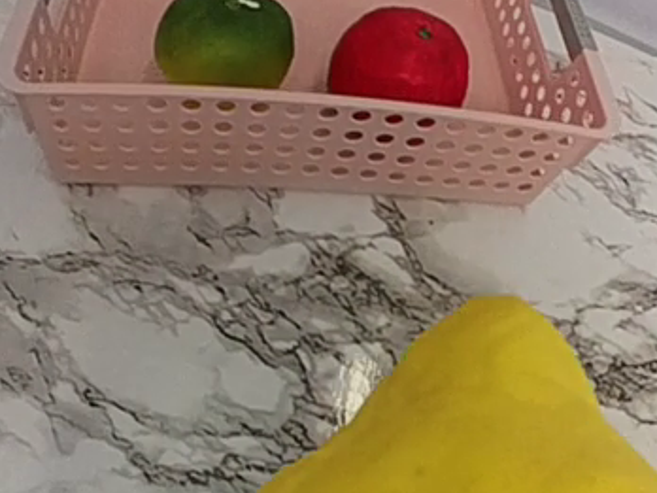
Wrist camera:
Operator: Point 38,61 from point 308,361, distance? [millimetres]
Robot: 193 millimetres
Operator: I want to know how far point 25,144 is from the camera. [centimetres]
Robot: 32.5 centimetres
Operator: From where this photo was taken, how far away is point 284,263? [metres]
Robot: 0.318 metres
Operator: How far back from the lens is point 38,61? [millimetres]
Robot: 275 millimetres
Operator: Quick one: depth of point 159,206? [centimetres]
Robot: 32.1 centimetres
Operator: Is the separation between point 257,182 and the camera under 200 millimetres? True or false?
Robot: false
